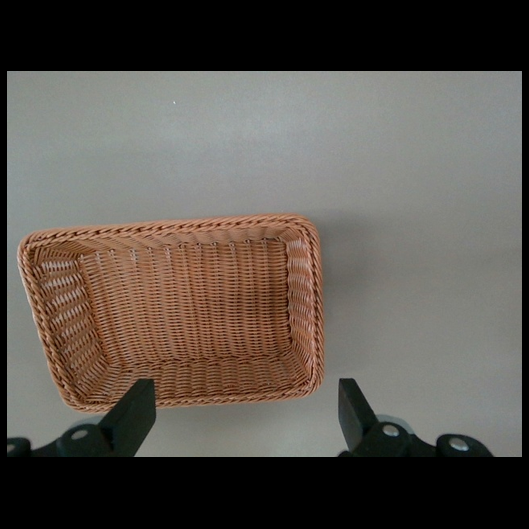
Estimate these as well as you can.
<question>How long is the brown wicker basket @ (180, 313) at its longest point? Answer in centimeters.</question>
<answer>34.0cm</answer>
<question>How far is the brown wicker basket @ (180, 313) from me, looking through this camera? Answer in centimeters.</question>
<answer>42.9cm</answer>
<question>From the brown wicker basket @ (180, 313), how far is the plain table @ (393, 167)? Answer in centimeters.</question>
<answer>34.0cm</answer>
